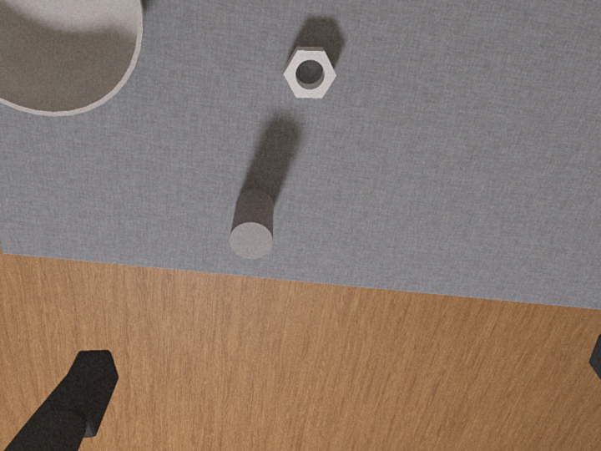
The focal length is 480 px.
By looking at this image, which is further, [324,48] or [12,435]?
[12,435]

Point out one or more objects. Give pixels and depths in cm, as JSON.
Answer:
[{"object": "nut", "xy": [316, 86], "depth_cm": 34.7}, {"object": "bowl", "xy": [67, 53], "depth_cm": 33.8}, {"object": "cylinder", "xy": [252, 225], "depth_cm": 35.0}]

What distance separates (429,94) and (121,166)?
0.808ft

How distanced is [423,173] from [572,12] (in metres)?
0.151

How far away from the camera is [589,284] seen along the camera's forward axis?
460mm

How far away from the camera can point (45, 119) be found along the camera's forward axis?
36.5 cm

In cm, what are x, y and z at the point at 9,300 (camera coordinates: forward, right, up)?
(143.6, -86.3, -22.2)

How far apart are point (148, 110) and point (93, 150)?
0.184 ft

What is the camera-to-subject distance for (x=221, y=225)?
41.5cm

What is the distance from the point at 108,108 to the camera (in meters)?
0.362

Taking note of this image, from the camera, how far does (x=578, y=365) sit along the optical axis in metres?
1.654

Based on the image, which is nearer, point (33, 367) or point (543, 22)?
point (543, 22)

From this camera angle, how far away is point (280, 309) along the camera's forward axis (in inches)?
58.62

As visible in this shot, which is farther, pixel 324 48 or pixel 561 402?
pixel 561 402

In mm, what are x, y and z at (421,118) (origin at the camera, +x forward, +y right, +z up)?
(374, 94, 83)

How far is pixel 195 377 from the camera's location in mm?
1618

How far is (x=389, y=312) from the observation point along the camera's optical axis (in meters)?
1.511

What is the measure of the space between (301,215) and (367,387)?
1.397m
